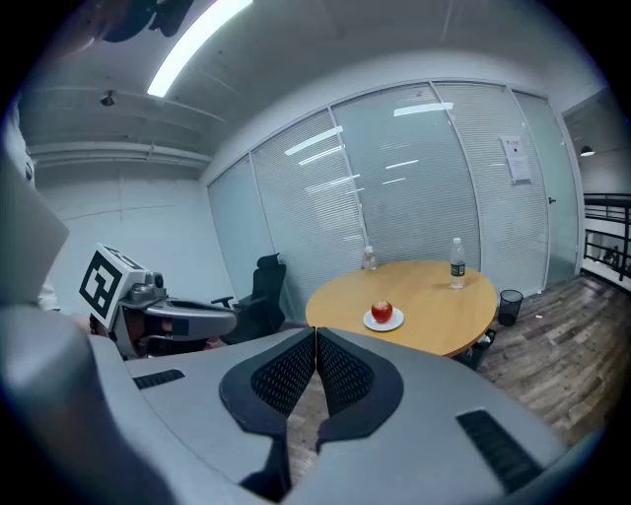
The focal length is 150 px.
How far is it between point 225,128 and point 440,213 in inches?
116.38

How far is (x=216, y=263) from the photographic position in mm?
2060

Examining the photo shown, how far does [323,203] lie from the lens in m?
1.389

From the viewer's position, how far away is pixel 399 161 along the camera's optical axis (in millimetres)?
1064

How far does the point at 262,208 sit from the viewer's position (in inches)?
65.52

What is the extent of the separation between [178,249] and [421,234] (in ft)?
9.400

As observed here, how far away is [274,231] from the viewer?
5.464 feet

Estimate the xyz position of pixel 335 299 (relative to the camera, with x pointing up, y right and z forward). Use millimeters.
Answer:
(-250, 102, 788)

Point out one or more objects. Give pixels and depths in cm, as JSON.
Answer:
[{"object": "apple", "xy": [382, 312], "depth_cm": 47.0}]

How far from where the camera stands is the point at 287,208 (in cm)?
154.5

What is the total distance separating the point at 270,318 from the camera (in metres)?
1.260

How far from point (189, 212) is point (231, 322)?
100.32 inches

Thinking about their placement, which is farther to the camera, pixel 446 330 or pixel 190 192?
pixel 190 192

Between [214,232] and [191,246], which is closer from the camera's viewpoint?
[191,246]

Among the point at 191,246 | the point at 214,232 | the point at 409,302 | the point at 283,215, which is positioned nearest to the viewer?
the point at 409,302

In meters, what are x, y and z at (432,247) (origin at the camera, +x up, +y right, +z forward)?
(0.055, 0.997, 1.101)

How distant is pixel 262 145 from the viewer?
150.3 cm

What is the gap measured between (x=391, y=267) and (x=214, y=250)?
7.863 ft
